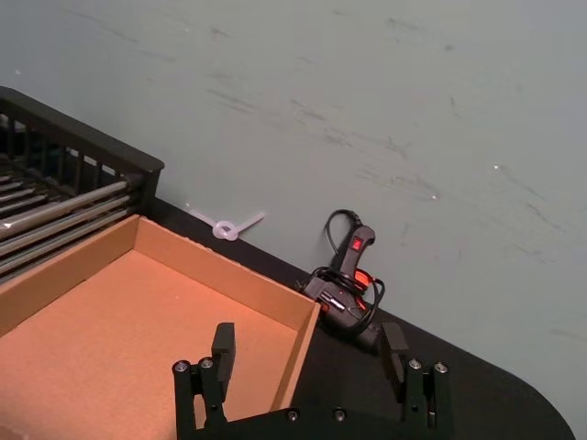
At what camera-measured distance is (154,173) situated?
346mm

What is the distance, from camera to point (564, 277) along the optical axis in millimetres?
359

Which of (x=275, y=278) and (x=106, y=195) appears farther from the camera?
(x=275, y=278)

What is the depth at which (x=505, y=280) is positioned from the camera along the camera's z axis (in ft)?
1.238

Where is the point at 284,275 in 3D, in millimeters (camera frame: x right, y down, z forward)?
(-13, 59, 423)

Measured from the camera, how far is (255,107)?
1.290ft

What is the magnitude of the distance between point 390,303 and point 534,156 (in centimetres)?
21.4

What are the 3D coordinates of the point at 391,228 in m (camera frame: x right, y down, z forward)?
(0.104, 0.004, 0.394)

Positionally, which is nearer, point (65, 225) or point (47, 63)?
point (65, 225)

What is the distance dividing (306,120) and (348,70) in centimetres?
6.4

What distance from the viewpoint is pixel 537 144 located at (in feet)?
1.060

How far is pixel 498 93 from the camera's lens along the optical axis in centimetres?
31.8

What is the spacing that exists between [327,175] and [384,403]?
0.751 feet

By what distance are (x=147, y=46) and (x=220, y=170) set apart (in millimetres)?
163

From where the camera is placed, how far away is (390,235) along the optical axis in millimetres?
397

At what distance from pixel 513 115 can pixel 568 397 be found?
32.6 cm

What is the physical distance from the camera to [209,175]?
442 mm

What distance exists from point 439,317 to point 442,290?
0.121 ft

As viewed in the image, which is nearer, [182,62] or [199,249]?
[199,249]

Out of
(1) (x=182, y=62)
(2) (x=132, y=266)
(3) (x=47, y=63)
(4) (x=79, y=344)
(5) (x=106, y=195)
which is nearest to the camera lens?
(4) (x=79, y=344)

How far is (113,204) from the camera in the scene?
318 millimetres

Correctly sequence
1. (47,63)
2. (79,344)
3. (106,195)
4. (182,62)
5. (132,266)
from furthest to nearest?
(47,63)
(182,62)
(132,266)
(106,195)
(79,344)

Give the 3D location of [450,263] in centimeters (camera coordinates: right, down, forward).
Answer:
(16.7, 4.1, 38.8)
